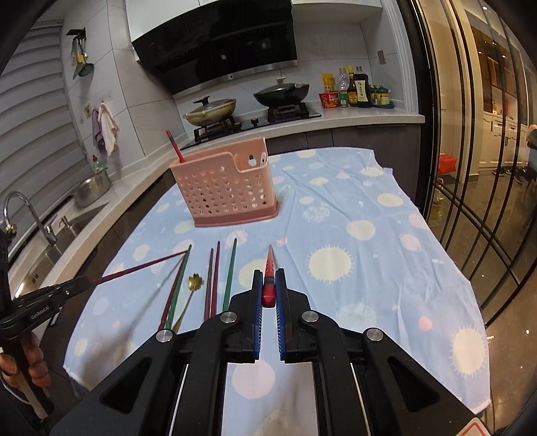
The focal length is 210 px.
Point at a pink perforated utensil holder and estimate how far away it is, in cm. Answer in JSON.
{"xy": [226, 185], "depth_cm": 36.5}
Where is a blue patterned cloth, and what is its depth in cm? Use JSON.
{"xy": [353, 244], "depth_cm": 30.0}
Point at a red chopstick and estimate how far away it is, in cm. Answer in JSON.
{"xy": [174, 144], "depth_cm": 38.8}
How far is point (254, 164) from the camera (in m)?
0.403
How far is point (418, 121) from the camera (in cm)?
74.9
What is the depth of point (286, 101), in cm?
97.1
